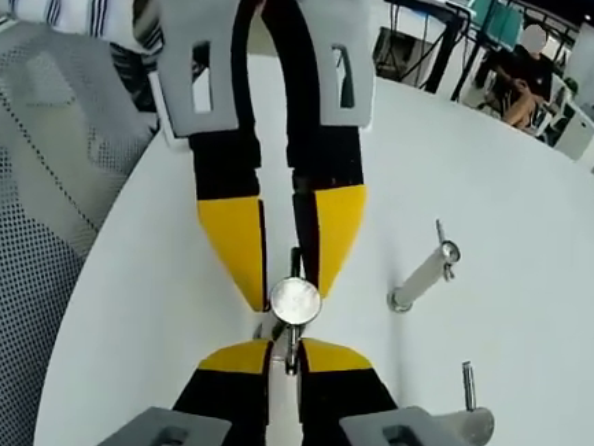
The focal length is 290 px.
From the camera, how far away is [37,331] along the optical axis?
0.436 feet

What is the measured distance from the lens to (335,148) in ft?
0.334

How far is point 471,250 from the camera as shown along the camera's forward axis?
227 mm

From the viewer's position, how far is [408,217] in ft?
0.777

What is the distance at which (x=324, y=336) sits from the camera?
16.2cm

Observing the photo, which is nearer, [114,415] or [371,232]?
[114,415]

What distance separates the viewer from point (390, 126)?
33.2 centimetres

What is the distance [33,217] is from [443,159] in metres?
0.405

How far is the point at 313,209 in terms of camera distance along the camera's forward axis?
10.4 centimetres

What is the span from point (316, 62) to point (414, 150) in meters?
0.251

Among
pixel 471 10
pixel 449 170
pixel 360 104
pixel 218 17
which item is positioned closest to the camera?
pixel 218 17

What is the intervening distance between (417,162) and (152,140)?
0.273m

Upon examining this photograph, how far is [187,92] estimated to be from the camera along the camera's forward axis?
83 mm

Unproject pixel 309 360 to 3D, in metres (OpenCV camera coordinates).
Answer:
(0.005, 0.049, 0.096)

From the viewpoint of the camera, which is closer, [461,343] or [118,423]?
[118,423]

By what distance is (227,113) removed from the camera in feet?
0.288

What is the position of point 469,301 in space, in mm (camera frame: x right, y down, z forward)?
(137, 62, 194)

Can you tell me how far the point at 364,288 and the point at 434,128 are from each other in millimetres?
284

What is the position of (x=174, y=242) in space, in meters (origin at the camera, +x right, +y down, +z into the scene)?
(-0.082, 0.013, 0.183)

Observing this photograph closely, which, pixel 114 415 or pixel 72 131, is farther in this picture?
pixel 72 131

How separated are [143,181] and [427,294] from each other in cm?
23.5

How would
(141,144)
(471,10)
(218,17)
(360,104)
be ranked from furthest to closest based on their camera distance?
(471,10)
(141,144)
(360,104)
(218,17)

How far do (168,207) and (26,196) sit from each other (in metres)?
0.113
